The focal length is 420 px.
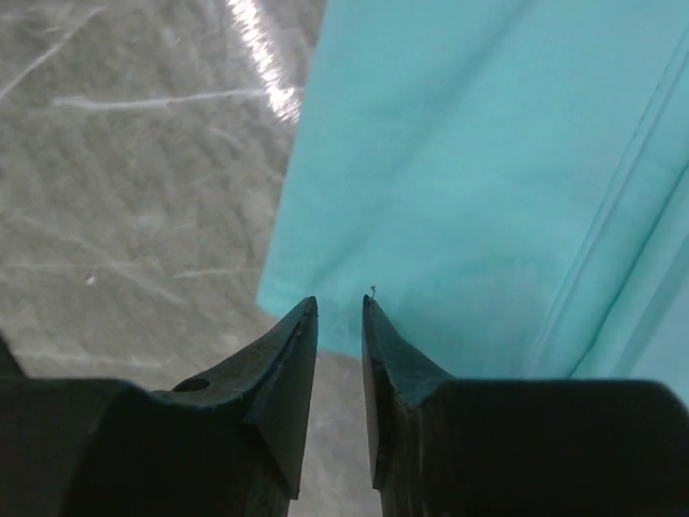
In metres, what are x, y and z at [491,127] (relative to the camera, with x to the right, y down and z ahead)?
(0.050, -0.046, 0.151)

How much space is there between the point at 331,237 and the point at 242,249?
0.042 m

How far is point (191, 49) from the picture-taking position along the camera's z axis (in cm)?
16.9

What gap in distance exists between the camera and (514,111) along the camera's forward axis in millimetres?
149

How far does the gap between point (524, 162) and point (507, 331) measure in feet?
0.215

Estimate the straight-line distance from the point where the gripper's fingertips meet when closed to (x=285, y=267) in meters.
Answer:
0.044

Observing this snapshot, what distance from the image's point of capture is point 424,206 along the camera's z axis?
164 mm

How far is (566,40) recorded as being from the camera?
14.1 cm

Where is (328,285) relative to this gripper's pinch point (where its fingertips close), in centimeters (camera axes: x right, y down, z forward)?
(-0.5, -0.6, 3.1)

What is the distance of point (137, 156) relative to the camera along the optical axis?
0.186m

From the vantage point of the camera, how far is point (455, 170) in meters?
0.158

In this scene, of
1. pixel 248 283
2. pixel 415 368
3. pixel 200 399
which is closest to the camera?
pixel 200 399

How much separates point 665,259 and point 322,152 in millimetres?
134

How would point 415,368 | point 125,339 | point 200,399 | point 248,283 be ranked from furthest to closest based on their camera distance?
point 125,339 > point 248,283 > point 415,368 > point 200,399

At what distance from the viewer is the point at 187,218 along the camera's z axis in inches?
7.44

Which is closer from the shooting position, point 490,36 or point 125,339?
point 490,36

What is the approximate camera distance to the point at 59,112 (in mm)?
189

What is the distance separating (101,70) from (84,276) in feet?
0.322

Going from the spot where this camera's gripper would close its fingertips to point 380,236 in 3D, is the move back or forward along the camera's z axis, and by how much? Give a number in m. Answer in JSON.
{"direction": "forward", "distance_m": 0.022}

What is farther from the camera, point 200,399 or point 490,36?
point 490,36

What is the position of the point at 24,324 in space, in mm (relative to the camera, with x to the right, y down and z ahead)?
(-178, 37, 226)

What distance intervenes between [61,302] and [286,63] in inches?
6.62

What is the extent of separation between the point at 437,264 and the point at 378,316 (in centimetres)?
5.1

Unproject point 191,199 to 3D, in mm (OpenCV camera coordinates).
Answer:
(-71, -25, 186)

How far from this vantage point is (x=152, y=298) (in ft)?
0.671

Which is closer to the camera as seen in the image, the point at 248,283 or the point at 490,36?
the point at 490,36

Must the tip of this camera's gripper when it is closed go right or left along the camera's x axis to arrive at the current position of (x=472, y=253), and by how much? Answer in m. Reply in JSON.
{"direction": "right", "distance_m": 0.051}
